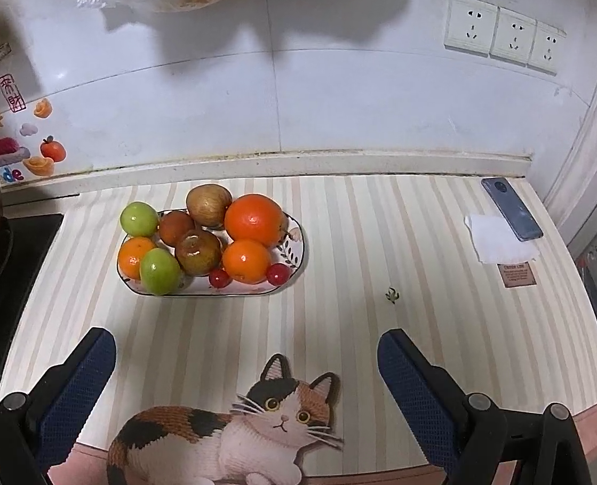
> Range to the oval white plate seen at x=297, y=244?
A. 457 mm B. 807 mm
A. 457 mm
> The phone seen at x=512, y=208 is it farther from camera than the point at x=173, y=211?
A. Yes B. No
A. Yes
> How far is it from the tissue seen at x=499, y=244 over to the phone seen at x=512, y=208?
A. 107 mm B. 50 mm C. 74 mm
A. 107 mm
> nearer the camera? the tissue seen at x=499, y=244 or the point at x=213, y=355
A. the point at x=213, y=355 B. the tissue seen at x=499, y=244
A. the point at x=213, y=355
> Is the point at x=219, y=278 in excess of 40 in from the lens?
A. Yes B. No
B. No
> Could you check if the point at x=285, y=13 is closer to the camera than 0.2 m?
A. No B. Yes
A. No
